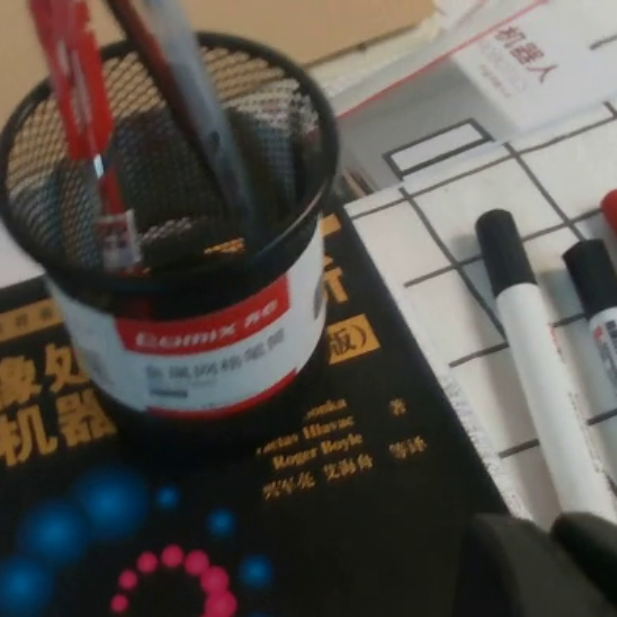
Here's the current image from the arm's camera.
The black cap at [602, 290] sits 0.344 m from the camera.
